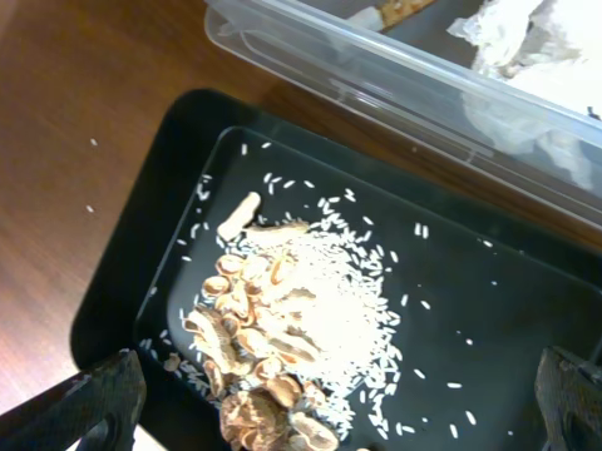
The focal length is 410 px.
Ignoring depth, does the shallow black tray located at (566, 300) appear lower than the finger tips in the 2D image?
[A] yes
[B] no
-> B
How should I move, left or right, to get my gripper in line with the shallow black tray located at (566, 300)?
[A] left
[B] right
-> B
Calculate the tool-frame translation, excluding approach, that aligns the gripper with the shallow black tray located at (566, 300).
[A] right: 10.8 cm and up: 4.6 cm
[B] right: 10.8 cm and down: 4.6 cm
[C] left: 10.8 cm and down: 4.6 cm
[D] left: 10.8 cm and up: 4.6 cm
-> B
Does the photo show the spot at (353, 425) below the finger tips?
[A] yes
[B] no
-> A
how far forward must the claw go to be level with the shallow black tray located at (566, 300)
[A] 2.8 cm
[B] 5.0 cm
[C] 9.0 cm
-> C
